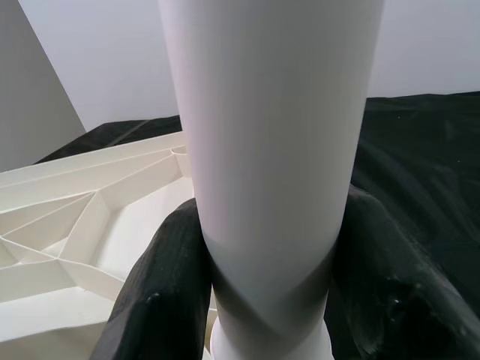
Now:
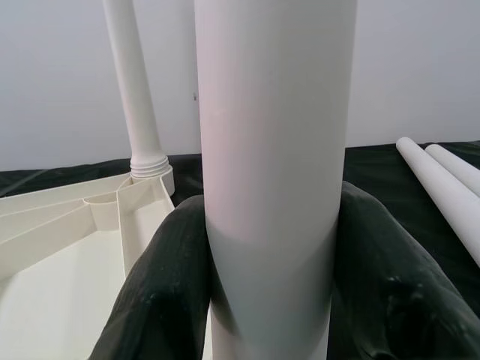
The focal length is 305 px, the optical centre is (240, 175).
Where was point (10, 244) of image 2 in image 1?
[118, 186]
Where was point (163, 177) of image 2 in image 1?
hidden
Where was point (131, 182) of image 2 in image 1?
hidden
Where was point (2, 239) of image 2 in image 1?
[114, 181]
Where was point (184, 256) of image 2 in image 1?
on the gripper
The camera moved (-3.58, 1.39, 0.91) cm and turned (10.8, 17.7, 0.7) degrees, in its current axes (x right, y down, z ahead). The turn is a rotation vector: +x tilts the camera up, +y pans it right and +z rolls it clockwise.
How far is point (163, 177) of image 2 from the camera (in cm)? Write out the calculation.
In image 1: hidden, so can't triangulate
Estimated depth: about 47.4 cm
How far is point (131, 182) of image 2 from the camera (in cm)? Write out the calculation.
In image 1: hidden, so can't triangulate
Estimated depth: about 48.4 cm
